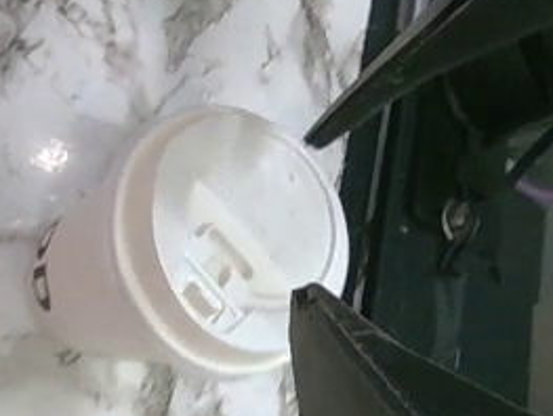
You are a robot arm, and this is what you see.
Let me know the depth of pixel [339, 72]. 47.7 cm
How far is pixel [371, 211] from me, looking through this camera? 47.2 cm
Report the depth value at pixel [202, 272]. 24.6 cm
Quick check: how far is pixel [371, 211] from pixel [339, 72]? 8.1 cm
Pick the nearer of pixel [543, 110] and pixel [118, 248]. pixel [118, 248]
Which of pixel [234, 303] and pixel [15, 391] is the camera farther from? pixel [15, 391]
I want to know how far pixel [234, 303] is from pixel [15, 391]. 12.5 cm
